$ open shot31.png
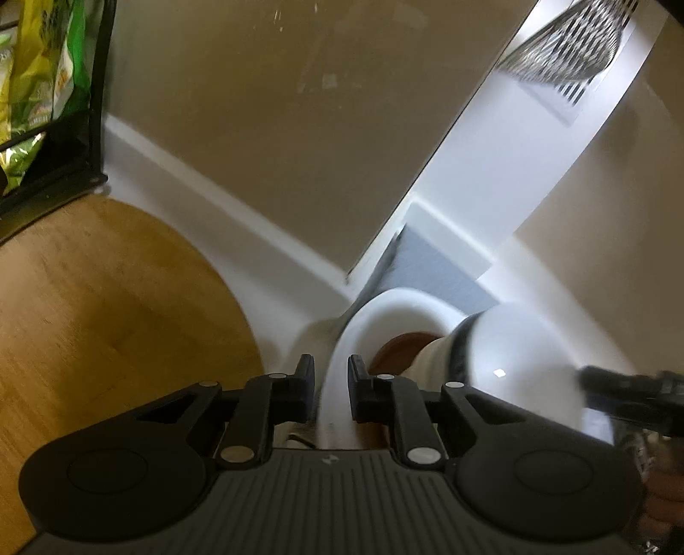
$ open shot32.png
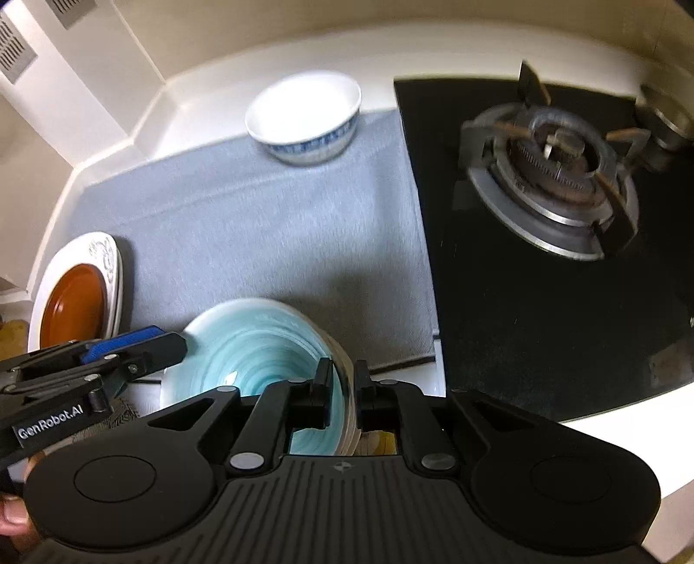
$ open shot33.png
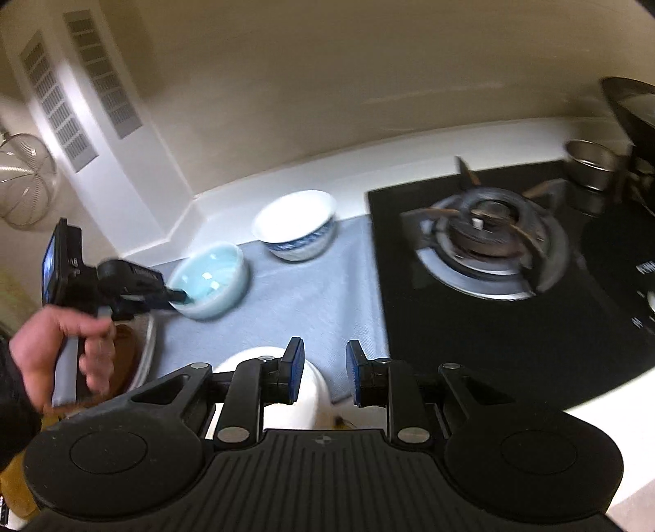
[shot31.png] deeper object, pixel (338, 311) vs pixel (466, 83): Pixel (338, 311)
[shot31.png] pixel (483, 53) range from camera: 114 millimetres
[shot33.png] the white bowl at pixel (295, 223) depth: 434 millimetres
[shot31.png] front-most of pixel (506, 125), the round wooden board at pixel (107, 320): The round wooden board at pixel (107, 320)
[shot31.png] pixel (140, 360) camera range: 165 millimetres
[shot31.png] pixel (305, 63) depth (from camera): 154 millimetres
